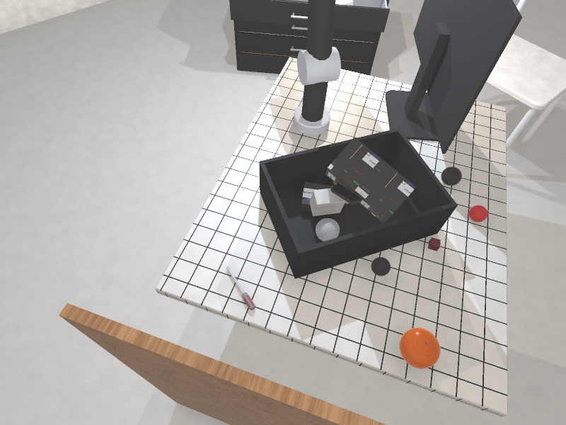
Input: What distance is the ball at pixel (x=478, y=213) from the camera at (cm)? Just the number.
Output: 91.6
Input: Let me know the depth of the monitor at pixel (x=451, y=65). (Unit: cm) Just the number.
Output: 91.0
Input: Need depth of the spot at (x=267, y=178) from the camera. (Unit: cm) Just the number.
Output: 84.8
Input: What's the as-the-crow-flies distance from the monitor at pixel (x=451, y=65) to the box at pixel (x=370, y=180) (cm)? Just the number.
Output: 37.3
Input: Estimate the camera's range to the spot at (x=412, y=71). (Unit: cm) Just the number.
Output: 241.1
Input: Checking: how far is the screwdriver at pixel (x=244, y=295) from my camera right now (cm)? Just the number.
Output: 79.9
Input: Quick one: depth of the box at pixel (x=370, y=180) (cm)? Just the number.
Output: 82.1
